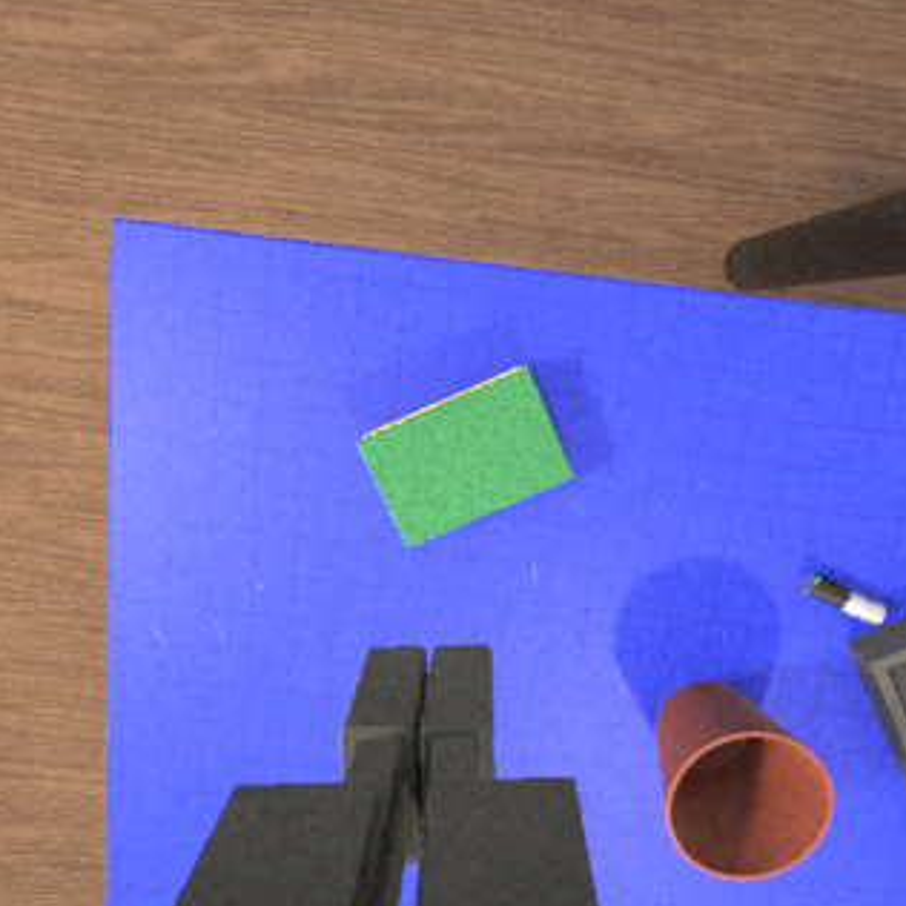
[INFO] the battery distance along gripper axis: 29.4 centimeters.
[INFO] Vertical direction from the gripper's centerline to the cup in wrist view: Down.
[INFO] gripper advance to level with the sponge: 28.3 centimeters.
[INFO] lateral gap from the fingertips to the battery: Right: 22.5 centimeters.
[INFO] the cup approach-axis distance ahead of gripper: 28.4 centimeters.
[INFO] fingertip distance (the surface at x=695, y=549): 34.8 centimeters.
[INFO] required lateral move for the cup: Right.
